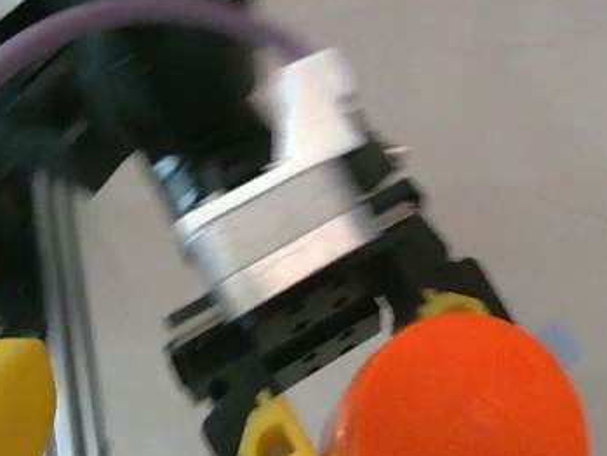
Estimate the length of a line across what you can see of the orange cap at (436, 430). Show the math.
Physical size ≈ 5.3 cm
Edge pixels: (333, 430), (585, 430)
Apparent size = 585 − 333 = 252 px
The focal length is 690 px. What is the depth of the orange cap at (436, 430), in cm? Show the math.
Distance = focal length × physical size / apparent size = 690 × 5.3 / 252 = 14.5 cm
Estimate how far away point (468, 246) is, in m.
0.55
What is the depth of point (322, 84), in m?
0.18
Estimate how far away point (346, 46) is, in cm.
71.2
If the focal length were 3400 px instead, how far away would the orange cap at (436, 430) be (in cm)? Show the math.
Distance = focal length × physical size / apparent size = 3400 × 5.3 / 252 = 71.5 cm
